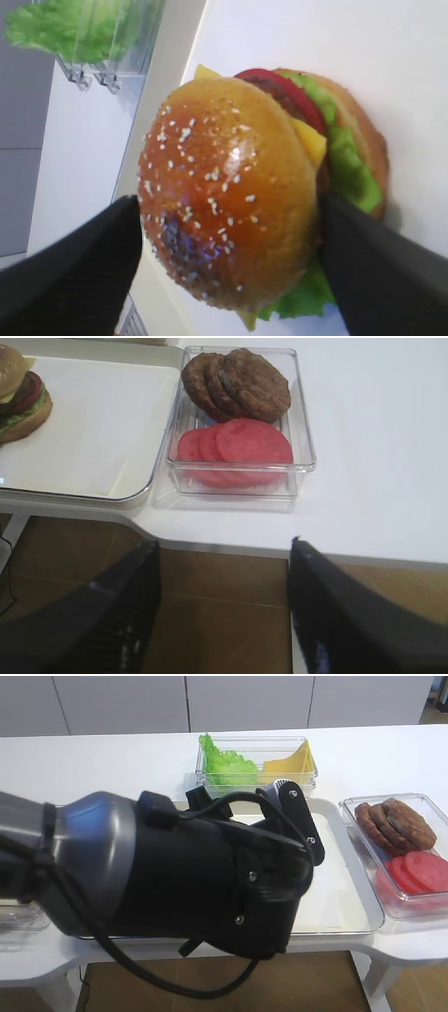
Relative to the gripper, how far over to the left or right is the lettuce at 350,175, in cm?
right 4.8

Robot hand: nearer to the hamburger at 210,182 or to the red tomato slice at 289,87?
hamburger

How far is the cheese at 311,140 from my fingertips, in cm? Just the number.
4.3

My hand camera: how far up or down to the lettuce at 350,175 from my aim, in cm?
up 1.3

